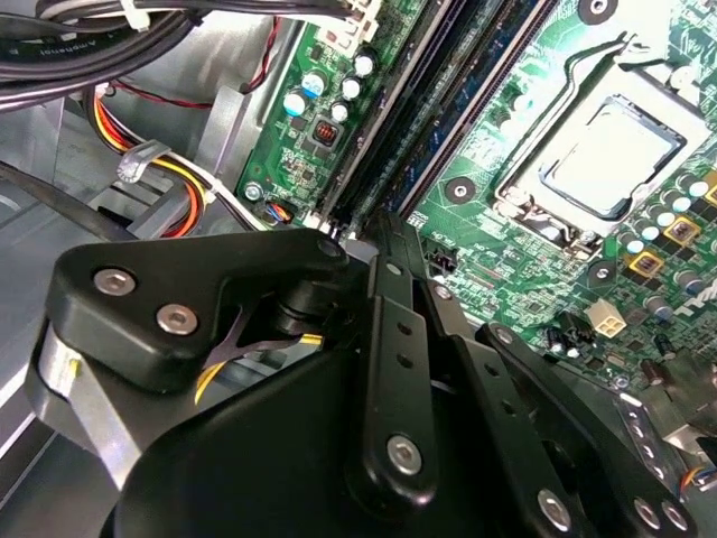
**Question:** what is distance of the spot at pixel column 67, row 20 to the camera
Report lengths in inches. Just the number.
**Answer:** 4

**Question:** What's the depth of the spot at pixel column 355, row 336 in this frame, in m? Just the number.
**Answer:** 0.10

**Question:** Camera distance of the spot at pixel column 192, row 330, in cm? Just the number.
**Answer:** 7

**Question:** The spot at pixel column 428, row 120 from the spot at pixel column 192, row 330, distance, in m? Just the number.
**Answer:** 0.12

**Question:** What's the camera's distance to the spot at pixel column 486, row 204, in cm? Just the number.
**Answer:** 18

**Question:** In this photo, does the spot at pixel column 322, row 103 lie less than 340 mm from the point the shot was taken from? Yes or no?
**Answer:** Yes

